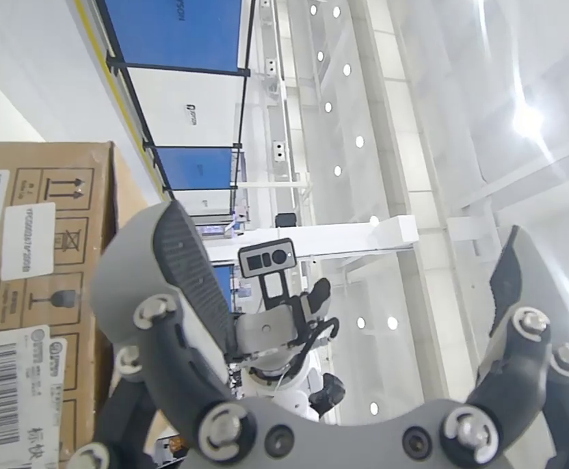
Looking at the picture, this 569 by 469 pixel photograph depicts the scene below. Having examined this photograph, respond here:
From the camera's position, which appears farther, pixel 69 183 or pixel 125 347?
pixel 69 183

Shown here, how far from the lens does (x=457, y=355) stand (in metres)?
4.918

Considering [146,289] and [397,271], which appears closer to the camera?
[146,289]

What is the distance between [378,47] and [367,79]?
73.6cm

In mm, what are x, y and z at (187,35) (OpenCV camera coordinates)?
(-757, -1547, 2567)

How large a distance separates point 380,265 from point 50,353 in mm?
6716

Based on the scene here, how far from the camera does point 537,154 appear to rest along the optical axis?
3.868 meters

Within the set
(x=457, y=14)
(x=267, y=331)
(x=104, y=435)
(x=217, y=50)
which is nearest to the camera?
(x=104, y=435)

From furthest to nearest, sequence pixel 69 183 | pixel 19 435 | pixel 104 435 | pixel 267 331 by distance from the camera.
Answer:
pixel 267 331 → pixel 69 183 → pixel 19 435 → pixel 104 435

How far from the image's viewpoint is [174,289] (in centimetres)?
8.4

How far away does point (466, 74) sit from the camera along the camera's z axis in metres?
4.748

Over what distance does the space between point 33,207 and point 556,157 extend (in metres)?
5.124

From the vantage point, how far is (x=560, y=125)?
3529 millimetres

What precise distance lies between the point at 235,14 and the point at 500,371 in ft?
9.469

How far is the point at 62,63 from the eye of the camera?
6.644 ft

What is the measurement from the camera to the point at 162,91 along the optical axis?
3.167 metres

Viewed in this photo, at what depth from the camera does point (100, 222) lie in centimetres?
24.8

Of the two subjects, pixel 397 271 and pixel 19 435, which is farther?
pixel 397 271

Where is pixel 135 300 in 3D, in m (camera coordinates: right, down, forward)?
(-0.035, 0.015, 0.085)

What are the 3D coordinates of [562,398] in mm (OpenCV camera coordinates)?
(62, 38, 64)

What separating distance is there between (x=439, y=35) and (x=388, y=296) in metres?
4.961

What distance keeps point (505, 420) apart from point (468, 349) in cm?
593.5

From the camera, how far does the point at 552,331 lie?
0.072 meters
